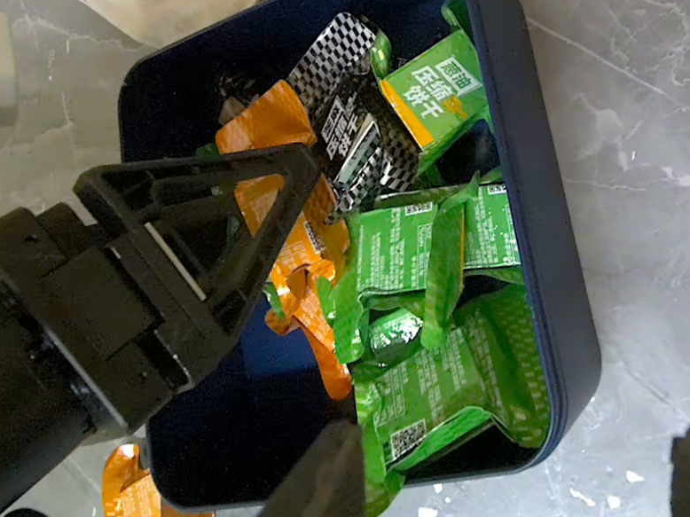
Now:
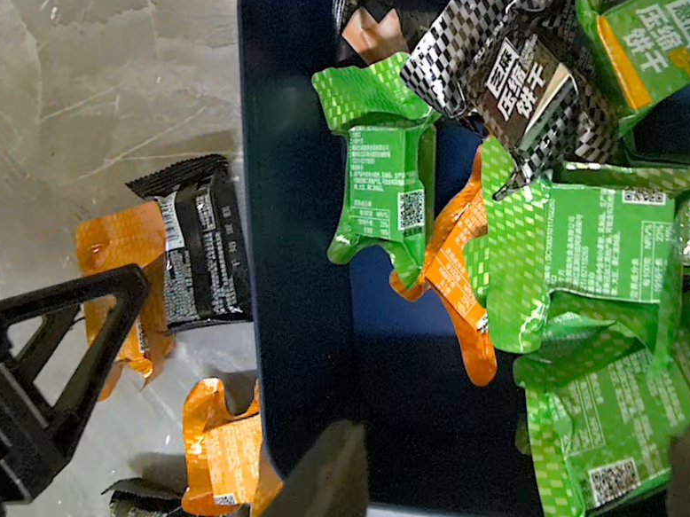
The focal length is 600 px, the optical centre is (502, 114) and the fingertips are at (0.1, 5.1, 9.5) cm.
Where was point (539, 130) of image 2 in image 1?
[354, 166]
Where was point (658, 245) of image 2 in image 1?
[427, 242]
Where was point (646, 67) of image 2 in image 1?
[426, 114]
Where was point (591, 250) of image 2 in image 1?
[386, 257]
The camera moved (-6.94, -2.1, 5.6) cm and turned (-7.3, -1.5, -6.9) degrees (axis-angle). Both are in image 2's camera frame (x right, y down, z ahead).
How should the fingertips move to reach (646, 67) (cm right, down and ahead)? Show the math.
Same point in image 1: (426, 114)
Lens distortion: small
Without the rotation = (426, 114) rotated by (7.3, 1.5, 6.9) degrees = (446, 29)
Parallax in x = 446 - 646 = -200 px
Pixels from centre = 446 - 502 = -56 px
Depth = (focal length * move right - pixels from centre * move ahead) / parallax = (600 * (-6.94) - (-56) * 5.6) / (-200) = (-4164 - (-313.6)) / (-200) = -3850.4 / (-200) = 19.3 cm
Right of the camera = (x - centre x) * depth / focal length = (646 - 502) * 19.3 / 600 = 4.6 cm
Down from the camera = (y - centre y) * depth / focal length = (67 - 114) * 19.3 / 600 = -1.5 cm
Offset = (right, down, depth) - fingertips = (4.6, -1.5, 19.3) - (0.1, 5.1, 9.5) = (4.5, -6.6, 9.8) cm
Would the fingertips close on that exact spot? no
